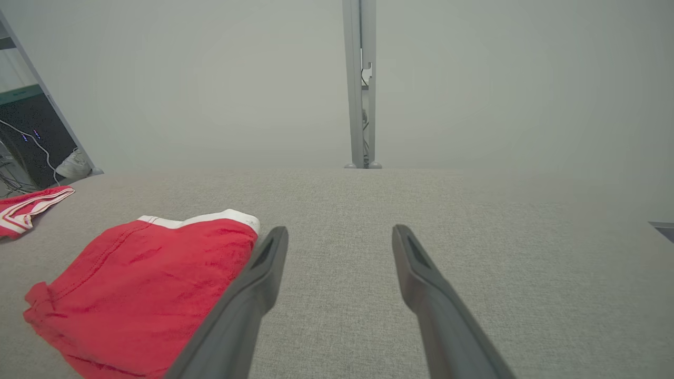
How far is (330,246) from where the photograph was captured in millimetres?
297

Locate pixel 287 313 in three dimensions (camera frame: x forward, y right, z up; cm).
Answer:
(23.3, -4.4, -9.3)

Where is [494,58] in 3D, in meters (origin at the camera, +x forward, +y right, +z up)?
(0.574, 0.354, 0.342)

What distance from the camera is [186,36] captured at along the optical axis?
0.650 metres

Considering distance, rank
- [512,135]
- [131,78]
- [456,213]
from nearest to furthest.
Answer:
1. [456,213]
2. [512,135]
3. [131,78]

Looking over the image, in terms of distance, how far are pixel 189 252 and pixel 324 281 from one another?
0.428 ft

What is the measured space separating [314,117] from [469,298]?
62.2 centimetres

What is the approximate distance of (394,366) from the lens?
0.196 m

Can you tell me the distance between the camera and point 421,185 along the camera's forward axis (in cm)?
40.8

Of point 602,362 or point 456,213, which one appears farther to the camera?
point 456,213

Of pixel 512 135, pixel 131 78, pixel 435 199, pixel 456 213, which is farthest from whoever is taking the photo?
pixel 131 78

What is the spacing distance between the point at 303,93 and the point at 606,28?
0.676 m

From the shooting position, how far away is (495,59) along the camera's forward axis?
0.574 meters

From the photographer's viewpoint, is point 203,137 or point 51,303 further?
point 203,137

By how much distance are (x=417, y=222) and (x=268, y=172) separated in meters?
0.304

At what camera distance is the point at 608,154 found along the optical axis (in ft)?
2.087

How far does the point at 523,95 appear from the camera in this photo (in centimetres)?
60.5

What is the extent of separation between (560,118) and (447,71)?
0.989 feet

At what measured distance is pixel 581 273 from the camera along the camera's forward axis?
0.807ft

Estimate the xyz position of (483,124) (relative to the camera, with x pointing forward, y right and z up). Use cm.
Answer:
(66.1, 37.5, 21.9)

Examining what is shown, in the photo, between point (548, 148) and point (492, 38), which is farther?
point (548, 148)

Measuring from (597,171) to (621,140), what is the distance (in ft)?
0.296

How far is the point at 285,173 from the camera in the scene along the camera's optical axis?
48.5cm
